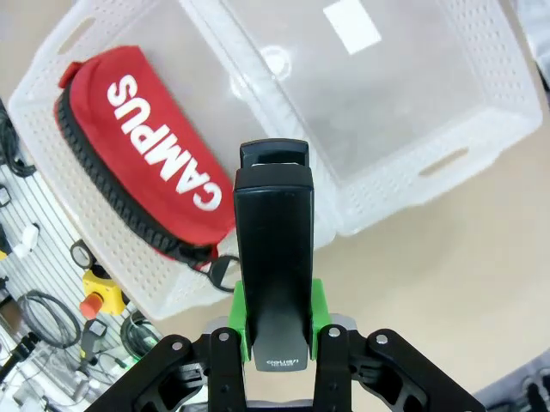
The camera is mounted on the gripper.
Prompt: Would the black stapler go between two walls 0.01 m apart?
Response: nope

Prompt: Now determine: the black stapler or the red pouch, which is farther from the camera?
Response: the red pouch

